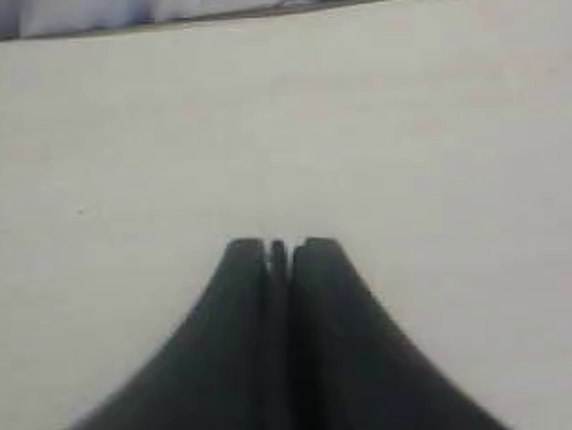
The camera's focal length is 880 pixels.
Tell me the distance between the surface at (391,71) and the surface at (146,227). I need it in cm. Just the number. -> 20.7
Range to the surface at (146,227), in cm? Just the number. -> 47.6
The surface at (484,304) is how far from the surface at (407,286), in cm? Just the number. -> 3.6
What is the distance between the camera and the surface at (391,71), in cm? Just the number. -> 58.3
The surface at (452,108) to the surface at (245,162), how far, in cm? Just the number. -> 13.2
hey which is further back, the surface at (452,108) or the surface at (513,207) -> surface at (452,108)
From where the camera is, is the surface at (245,162) the more distant one compared to the surface at (407,286)? (Y/N) -> Y
